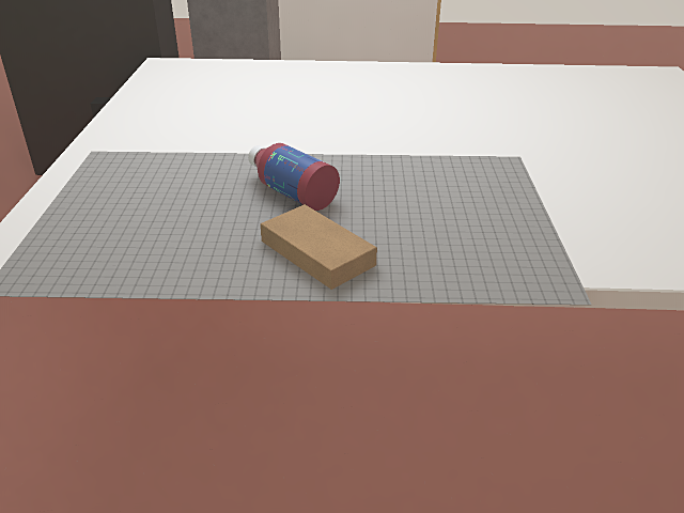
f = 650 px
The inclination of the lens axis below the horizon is 35 deg.
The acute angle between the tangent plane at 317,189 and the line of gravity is 0 deg.
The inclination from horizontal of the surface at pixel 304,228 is 0 deg.
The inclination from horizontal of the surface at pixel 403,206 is 0 deg.
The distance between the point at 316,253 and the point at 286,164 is 17.5cm.
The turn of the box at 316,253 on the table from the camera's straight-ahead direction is 42 deg.
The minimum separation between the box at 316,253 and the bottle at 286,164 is 1.2cm.
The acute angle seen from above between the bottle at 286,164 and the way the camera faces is 45 deg.
